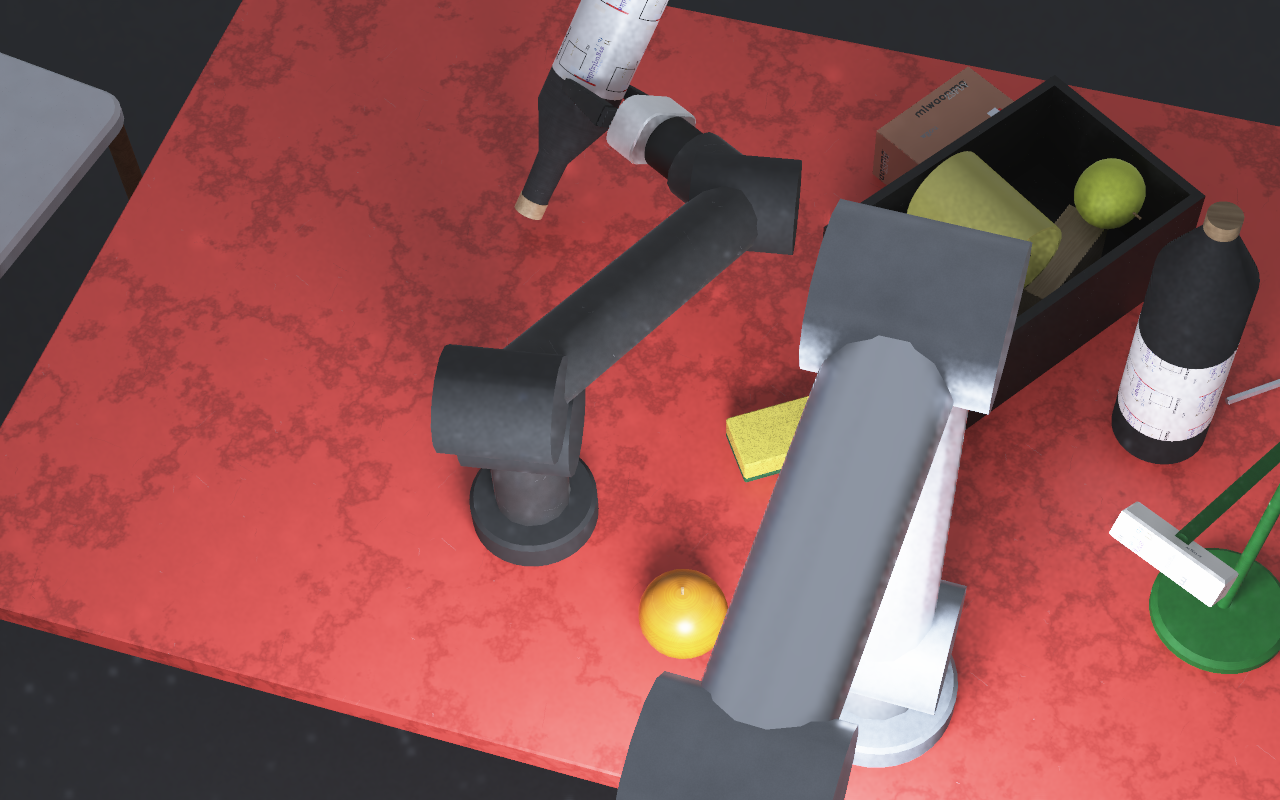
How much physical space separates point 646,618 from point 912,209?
1.523ft

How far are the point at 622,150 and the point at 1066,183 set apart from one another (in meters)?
0.476

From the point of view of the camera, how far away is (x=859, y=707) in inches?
67.82

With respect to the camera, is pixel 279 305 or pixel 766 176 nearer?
pixel 766 176

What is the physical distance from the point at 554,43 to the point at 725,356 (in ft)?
1.494

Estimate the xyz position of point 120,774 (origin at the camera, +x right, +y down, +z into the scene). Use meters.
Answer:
(-0.664, 0.479, 2.625)

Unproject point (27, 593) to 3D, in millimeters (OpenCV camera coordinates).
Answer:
(-558, 176, 1871)

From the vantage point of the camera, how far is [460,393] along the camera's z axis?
1.621 metres

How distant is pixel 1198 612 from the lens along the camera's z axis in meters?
1.800

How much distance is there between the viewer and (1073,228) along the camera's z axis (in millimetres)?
1980

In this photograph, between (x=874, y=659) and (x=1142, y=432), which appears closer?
(x=874, y=659)

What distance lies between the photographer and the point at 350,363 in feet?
6.569

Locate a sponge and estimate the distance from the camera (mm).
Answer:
(763, 438), 1903 mm

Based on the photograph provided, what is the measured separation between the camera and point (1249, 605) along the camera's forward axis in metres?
1.802

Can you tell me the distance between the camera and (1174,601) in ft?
5.927

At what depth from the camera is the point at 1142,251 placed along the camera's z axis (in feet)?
6.301

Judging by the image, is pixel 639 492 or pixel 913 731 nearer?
pixel 913 731

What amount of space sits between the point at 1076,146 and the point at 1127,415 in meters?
0.309
